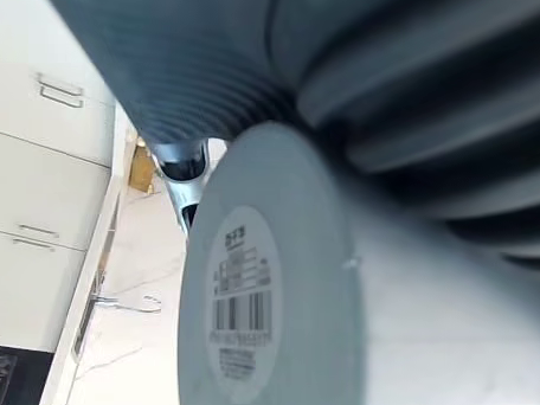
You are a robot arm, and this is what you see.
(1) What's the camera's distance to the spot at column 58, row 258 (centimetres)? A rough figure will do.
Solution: The depth is 124 cm.
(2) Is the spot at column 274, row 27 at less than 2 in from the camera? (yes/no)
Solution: No
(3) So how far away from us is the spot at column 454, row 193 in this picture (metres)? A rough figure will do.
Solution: The camera is 0.06 m from the spot at column 454, row 193.
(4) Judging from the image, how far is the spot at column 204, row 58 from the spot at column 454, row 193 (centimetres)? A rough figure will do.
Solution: I get 5 cm.
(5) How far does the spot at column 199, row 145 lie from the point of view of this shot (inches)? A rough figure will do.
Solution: Roughly 4 in from the viewpoint.
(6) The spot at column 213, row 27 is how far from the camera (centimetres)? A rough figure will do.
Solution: Approximately 7 cm.
